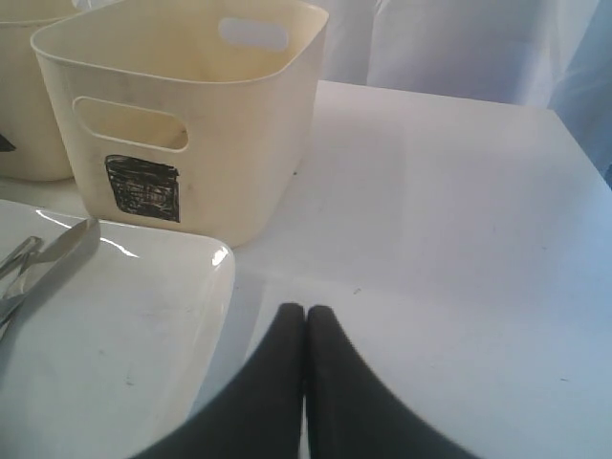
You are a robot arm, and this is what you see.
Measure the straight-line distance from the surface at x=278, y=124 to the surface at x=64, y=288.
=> About 190 mm
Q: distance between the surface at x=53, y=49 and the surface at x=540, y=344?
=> About 389 mm
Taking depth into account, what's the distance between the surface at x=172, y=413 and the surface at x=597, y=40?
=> About 712 mm
